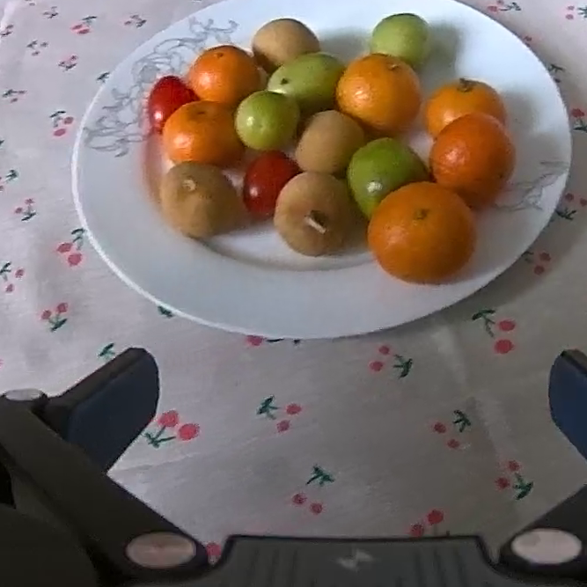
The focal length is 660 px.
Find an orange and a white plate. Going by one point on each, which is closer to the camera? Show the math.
Orange: pixel (422, 233), depth ~ 19.9 cm
White plate: pixel (241, 281), depth ~ 22.2 cm
Depths: 19.9 < 22.2
Closer to the camera: orange
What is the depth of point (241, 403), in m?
0.203
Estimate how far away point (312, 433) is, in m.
0.195
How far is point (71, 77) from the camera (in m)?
0.316
